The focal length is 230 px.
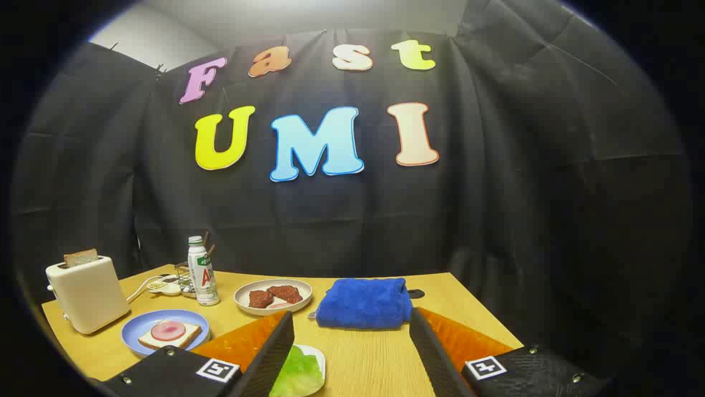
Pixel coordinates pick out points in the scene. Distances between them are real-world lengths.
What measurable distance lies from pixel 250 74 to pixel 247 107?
0.238 meters

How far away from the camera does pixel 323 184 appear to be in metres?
0.807

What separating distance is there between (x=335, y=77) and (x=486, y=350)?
1.022 metres

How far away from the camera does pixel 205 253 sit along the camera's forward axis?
0.478 m

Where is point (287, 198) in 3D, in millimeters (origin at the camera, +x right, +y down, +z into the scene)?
(-235, -2, 816)

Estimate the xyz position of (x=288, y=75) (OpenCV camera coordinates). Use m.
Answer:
(-0.279, -0.634, 0.854)

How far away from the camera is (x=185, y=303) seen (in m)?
0.425

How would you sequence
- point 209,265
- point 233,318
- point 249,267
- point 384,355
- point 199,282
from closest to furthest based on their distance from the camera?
point 384,355, point 233,318, point 199,282, point 209,265, point 249,267

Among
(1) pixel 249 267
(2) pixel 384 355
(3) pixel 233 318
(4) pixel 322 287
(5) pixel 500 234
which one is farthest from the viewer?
(1) pixel 249 267

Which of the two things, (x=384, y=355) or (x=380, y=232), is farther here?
(x=380, y=232)

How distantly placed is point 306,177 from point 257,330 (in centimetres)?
74.5

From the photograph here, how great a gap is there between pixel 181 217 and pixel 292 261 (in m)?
0.566

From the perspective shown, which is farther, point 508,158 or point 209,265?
point 508,158

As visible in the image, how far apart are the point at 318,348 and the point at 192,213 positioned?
0.839 m

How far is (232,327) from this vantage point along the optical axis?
35.3 cm

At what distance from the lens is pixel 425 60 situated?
0.803 m

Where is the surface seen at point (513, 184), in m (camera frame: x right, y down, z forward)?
(0.528, -0.066, 0.623)

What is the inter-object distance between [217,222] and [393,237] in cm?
70.1

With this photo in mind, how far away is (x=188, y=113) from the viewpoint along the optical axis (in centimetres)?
84.9

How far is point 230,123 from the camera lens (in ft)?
2.808

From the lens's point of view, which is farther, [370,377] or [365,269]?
[365,269]

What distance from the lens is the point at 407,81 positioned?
0.811 meters

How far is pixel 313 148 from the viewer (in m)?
0.820
